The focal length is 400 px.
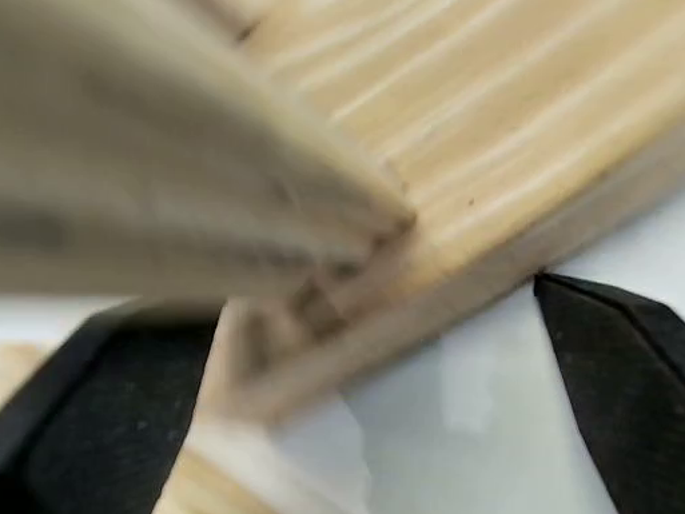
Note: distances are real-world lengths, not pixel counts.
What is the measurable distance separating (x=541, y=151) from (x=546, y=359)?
48mm

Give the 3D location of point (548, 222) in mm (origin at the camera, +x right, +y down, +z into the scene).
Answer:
(39, -6, 76)

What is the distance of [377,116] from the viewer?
0.356 feet

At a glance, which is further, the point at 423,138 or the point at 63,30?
the point at 423,138

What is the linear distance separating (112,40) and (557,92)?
3.12 inches

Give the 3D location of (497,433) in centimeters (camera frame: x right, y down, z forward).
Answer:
(3.6, 4.1, 9.2)

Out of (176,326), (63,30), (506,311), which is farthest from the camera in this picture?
(506,311)

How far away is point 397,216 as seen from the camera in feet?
0.27

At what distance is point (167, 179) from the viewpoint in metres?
0.05

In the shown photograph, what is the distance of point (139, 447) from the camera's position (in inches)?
2.56

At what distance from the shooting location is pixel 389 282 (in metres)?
0.08

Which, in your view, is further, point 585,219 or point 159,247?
point 585,219

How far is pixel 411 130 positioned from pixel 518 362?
6.1 cm

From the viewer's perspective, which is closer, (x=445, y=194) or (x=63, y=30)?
(x=63, y=30)

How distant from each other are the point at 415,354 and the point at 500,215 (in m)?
0.05

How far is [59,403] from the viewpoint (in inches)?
1.96

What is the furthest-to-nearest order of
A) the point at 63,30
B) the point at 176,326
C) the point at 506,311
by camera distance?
the point at 506,311
the point at 176,326
the point at 63,30

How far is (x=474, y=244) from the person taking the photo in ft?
0.25

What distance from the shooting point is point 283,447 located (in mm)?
107

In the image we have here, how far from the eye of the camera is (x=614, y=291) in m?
0.07

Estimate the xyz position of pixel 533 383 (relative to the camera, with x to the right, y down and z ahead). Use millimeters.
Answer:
(45, 30, 93)
